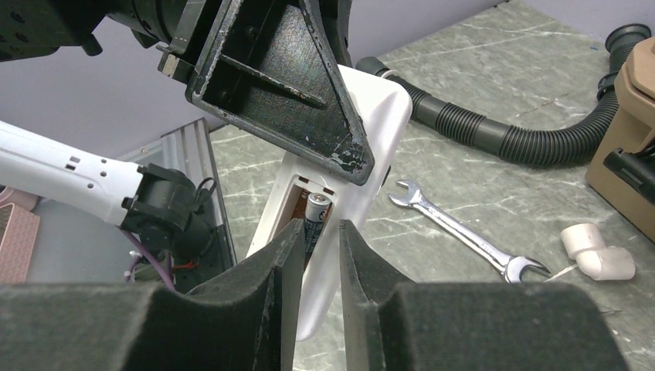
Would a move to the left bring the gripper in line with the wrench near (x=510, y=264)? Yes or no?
no
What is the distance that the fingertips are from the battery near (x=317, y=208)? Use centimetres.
approx. 0.9 centimetres
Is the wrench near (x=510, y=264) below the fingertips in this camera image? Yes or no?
yes
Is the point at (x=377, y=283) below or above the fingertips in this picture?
below
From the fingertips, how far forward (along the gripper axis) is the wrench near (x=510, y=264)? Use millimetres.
approx. 97 millimetres
